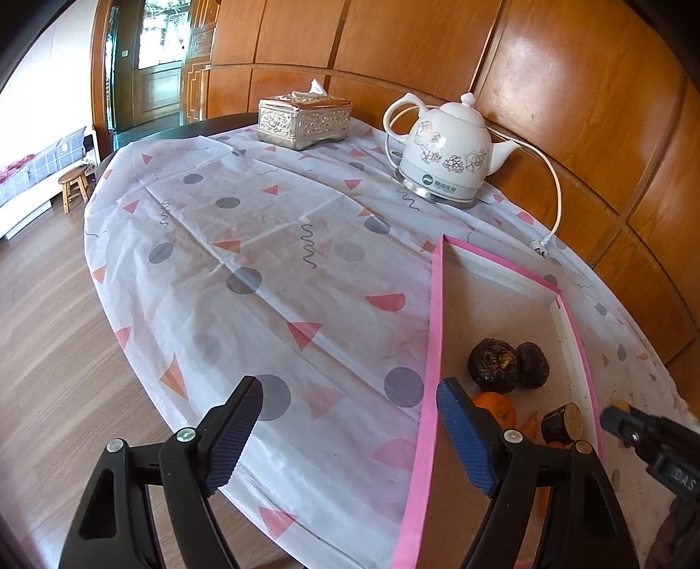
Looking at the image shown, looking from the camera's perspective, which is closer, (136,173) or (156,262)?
(156,262)

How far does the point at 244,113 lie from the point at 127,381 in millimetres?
765

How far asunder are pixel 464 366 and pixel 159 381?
239 mm

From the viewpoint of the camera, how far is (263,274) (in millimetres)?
223

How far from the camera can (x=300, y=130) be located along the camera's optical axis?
437 millimetres

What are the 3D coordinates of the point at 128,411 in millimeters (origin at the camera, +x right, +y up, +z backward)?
(-173, -94, -140)

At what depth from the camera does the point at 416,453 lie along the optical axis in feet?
0.450

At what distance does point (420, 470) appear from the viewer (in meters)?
0.120

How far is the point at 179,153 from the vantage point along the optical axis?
0.388 meters

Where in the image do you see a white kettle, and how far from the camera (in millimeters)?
(446, 165), 369 millimeters

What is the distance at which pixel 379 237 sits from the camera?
0.299 metres

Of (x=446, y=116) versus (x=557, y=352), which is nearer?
(x=557, y=352)

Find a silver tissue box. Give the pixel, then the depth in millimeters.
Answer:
[304, 116], 417 millimeters

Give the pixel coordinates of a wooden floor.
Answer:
[42,351]

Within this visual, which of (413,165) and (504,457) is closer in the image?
(504,457)

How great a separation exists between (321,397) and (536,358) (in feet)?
0.596

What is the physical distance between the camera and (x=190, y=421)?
5.73 inches

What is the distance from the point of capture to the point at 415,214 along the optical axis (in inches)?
13.59

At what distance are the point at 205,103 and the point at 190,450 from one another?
145.5 centimetres

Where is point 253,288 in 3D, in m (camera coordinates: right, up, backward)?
(-0.078, -0.002, -0.208)
